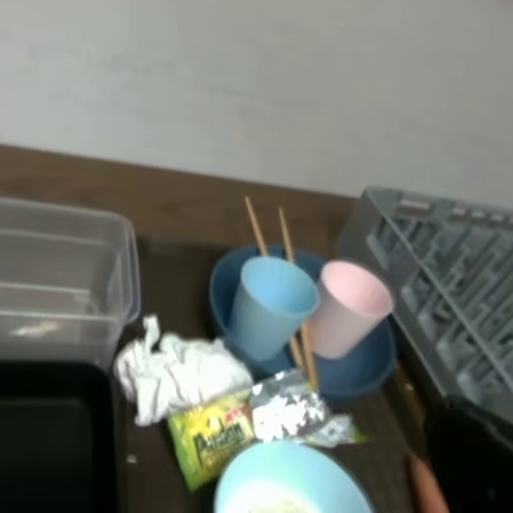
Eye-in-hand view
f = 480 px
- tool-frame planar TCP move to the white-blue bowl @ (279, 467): 5 cm to the right, 24 cm down.
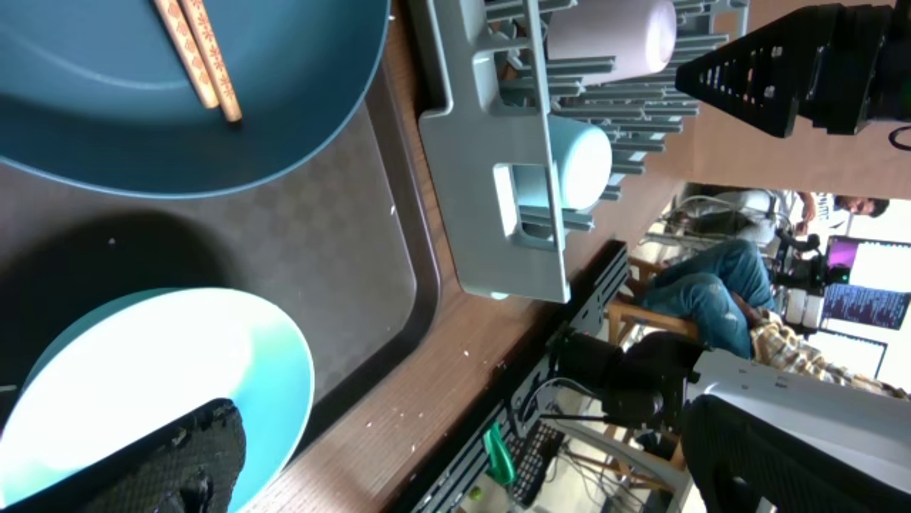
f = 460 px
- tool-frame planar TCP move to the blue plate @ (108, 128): 14 cm to the left, 4 cm up.
